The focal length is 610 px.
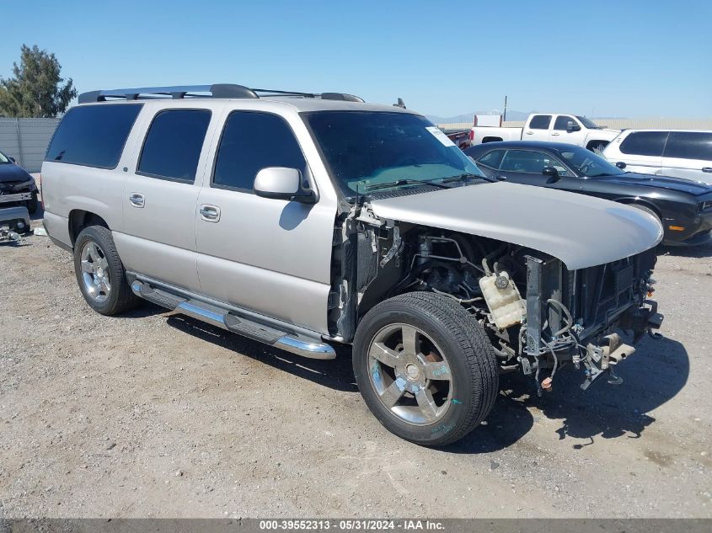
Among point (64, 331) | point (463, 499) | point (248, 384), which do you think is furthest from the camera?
point (64, 331)

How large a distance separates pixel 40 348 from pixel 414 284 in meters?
3.40

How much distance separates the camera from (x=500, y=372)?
3666mm

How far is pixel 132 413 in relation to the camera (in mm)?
4148

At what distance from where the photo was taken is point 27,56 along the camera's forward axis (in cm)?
4038

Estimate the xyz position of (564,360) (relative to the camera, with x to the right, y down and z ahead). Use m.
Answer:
(1.16, 0.52, 3.37)

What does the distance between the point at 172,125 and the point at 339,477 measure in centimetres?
316

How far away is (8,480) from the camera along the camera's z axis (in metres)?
3.40

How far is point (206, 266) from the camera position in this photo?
462 cm

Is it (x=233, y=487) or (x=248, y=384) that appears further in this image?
(x=248, y=384)

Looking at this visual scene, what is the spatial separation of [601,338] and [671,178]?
7.11 metres

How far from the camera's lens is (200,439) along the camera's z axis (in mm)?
3811

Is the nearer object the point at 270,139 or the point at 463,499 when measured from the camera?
the point at 463,499

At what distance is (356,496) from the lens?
325cm

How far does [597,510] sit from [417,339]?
4.25 feet

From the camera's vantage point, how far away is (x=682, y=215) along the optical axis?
28.1 feet

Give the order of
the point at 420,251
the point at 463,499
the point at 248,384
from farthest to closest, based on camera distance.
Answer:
the point at 248,384
the point at 420,251
the point at 463,499

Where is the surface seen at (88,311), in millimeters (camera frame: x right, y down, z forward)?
(-2702, 460, 6156)

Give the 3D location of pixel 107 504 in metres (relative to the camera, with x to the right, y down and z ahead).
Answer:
(-1.31, 1.25, 3.20)

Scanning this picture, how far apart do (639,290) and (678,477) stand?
1.25 meters

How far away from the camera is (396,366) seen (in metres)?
3.73

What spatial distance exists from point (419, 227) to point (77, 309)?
4.13 meters
